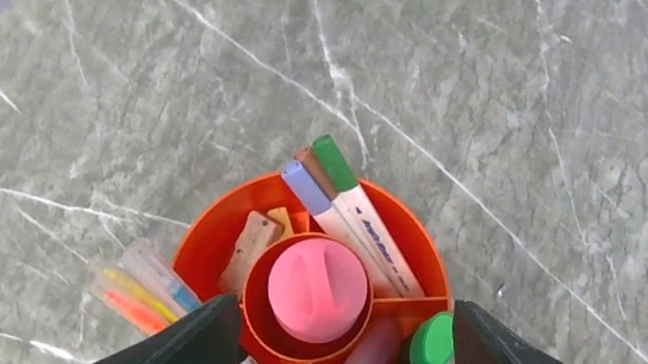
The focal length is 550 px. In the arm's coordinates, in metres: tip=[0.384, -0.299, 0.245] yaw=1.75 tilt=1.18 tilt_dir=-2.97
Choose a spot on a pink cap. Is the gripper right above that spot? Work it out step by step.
Pink cap: pixel (316, 294)
Where the gripper would land: (354, 362)
Offset right in the picture: about -0.015 m
Offset up in the picture: about 0.020 m
Picture right, in the arm's axes = (cos(yaw), sin(yaw)) = (cos(1.75), sin(1.75)) = (-0.178, 0.984)
Picture up, in the arm's axes = (-sin(yaw), cos(yaw)) = (-0.984, -0.178)
Move = offset right * picture right + offset up * picture up = -0.015 * (-0.178, 0.984) + 0.020 * (-0.984, -0.178) = (-0.017, -0.018) m
Goal = tip + move = (0.384, -0.299) + (-0.017, -0.018) = (0.367, -0.317) m
Distance to move = sqrt((-0.017)^2 + (-0.018)^2) = 0.025 m
Lined up (within 0.02 m)? 0.025 >= 0.02, so no
